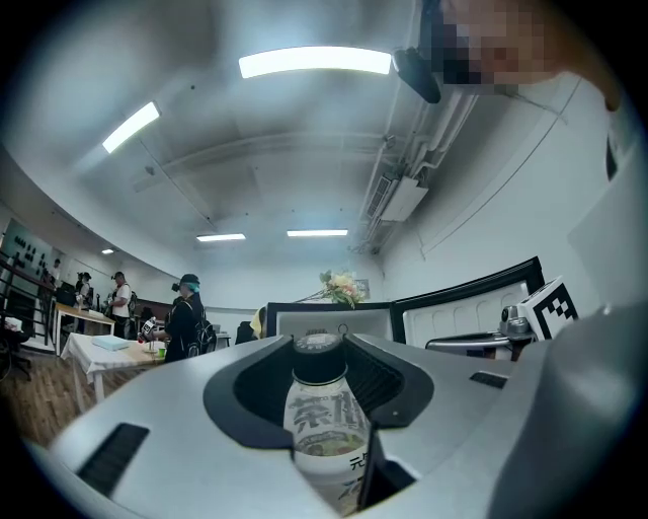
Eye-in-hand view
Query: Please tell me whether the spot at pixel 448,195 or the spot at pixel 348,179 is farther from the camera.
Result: the spot at pixel 348,179
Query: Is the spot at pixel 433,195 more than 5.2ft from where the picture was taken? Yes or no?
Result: yes
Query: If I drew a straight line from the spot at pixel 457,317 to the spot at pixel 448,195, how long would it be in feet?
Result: 8.1ft
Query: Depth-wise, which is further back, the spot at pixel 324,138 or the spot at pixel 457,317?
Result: the spot at pixel 324,138
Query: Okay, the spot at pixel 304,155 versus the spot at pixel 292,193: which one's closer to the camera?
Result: the spot at pixel 304,155
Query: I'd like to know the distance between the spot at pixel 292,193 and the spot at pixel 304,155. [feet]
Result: 2.8ft
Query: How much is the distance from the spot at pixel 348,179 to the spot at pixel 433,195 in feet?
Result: 5.0ft
